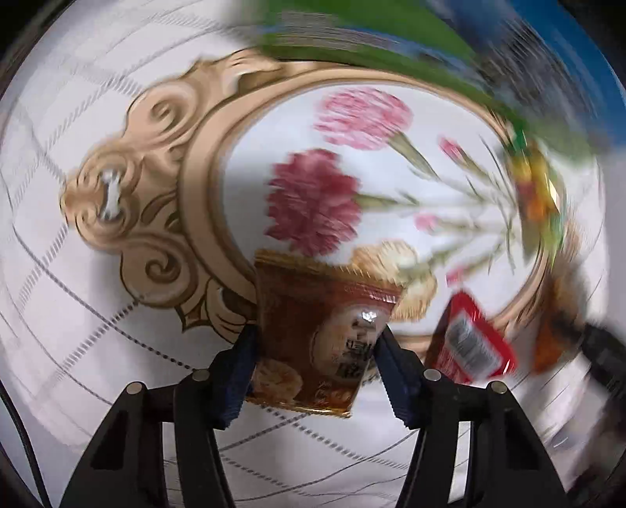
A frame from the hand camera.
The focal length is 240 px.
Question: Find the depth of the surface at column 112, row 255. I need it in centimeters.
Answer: 9.1

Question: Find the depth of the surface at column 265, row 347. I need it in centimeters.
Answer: 10.2

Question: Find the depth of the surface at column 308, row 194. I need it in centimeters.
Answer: 10.3

